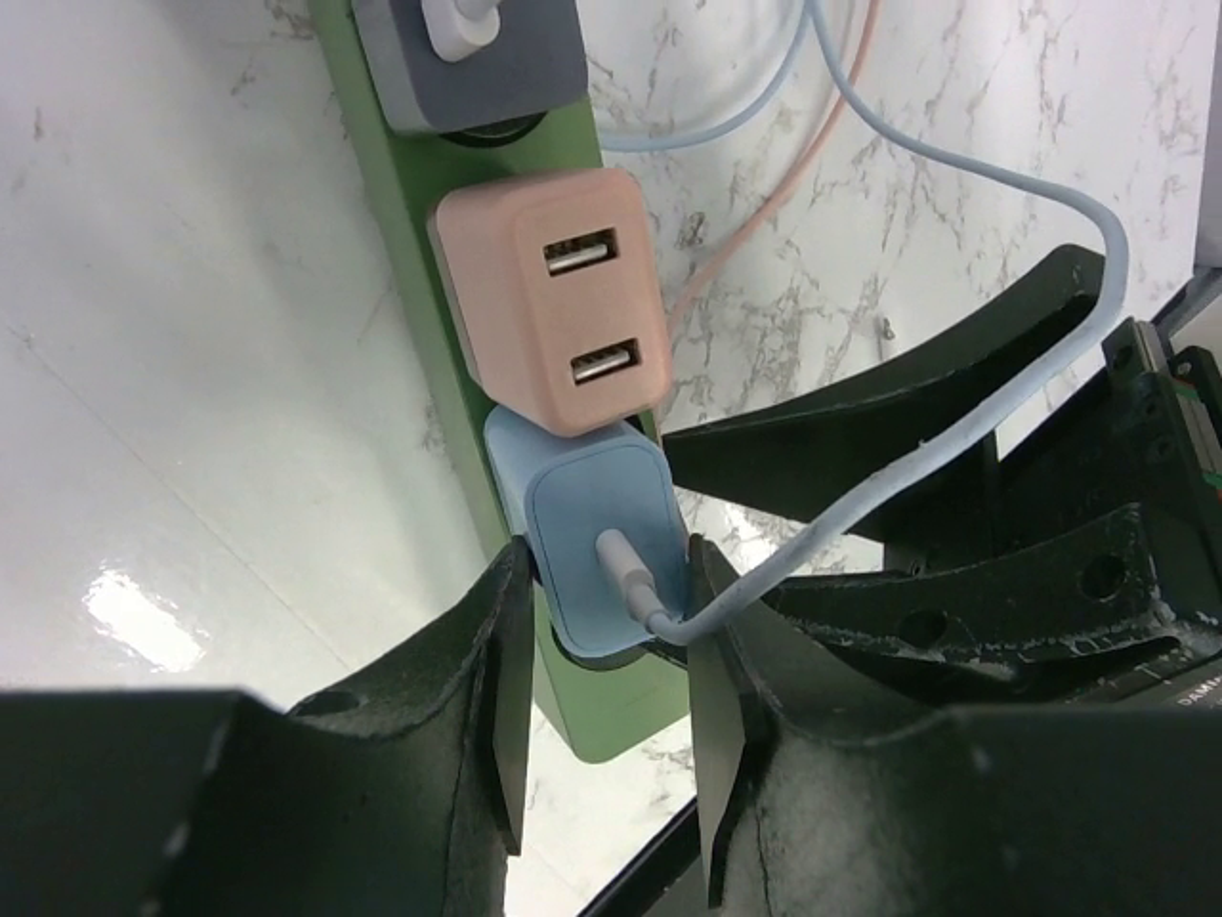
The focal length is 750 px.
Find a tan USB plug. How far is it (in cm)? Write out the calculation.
Position in the image: (545, 256)
Endpoints: (529, 177), (578, 434)
Span in pixels = sqrt((578 - 529)^2 + (434 - 177)^2) = 262 px
Real span ≈ 4.1 cm
Distance = focal length * real span / span in pixels = 750 * 4.1 / 262 = 11.7 cm
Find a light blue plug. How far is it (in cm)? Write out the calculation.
Position in the image: (596, 482)
Endpoints: (528, 538), (675, 498)
Span in pixels = sqrt((675 - 528)^2 + (538 - 498)^2) = 152 px
Real span ≈ 2.8 cm
Distance = focal length * real span / span in pixels = 750 * 2.8 / 152 = 13.8 cm
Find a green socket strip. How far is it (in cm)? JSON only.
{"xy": [604, 711], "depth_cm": 20.7}
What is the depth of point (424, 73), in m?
0.116
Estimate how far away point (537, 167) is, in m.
0.147
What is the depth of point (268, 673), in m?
0.202
